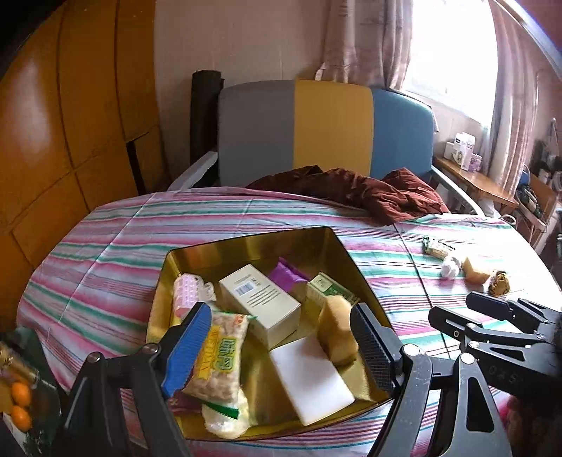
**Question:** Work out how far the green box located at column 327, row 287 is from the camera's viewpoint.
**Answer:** 28.6 cm.

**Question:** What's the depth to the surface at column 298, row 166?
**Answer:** 97.8 cm.

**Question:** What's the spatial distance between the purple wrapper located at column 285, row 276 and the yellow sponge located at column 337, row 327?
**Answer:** 12.0 cm.

